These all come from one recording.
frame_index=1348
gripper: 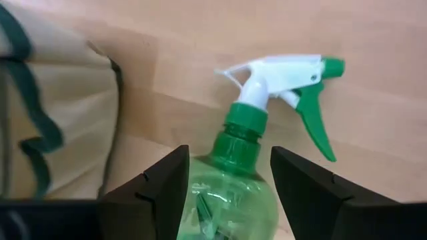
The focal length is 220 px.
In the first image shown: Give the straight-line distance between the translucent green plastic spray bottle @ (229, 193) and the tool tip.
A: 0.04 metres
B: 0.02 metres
A
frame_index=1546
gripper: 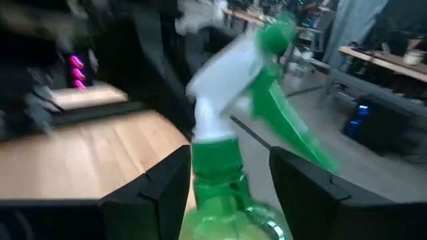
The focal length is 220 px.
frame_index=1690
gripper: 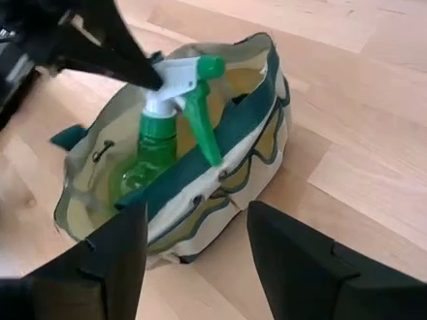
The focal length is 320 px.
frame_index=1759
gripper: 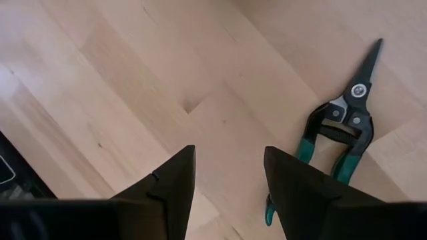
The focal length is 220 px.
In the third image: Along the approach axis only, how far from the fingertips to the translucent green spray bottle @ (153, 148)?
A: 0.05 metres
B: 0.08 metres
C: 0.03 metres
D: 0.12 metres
D
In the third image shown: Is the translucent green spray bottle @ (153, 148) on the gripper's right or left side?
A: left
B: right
A
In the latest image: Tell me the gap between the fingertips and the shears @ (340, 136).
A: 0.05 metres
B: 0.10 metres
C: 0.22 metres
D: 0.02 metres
B
